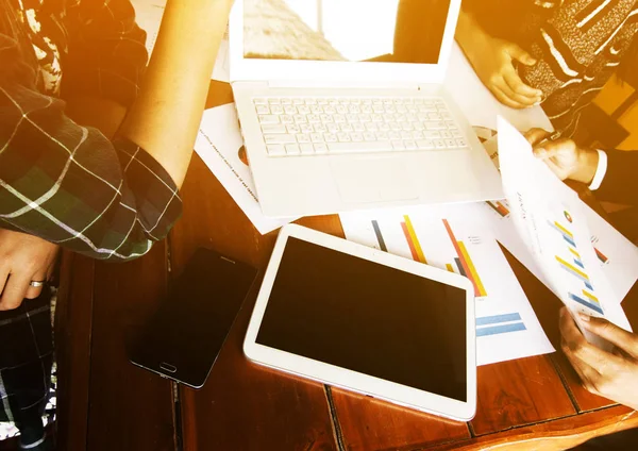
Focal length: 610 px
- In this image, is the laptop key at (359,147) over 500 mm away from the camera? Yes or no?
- Yes.
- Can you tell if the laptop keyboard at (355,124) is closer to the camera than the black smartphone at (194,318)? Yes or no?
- No.
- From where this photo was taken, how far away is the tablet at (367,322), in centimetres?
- About 66.6 cm.
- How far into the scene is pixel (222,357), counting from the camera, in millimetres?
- About 630 mm.
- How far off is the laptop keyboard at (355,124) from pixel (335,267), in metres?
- About 0.230 m.
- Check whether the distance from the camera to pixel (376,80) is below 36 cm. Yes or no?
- No.
